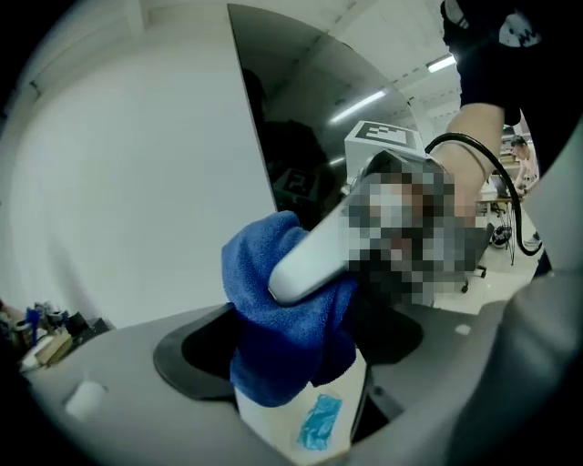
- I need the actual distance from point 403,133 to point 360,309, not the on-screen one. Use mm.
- Roughly 178 mm in a straight line.
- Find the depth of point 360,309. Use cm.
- That's 6.4 cm.
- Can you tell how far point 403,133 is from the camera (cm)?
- About 10.9 cm from the camera.
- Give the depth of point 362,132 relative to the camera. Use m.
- Looks like 0.116 m.
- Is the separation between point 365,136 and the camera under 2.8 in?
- no
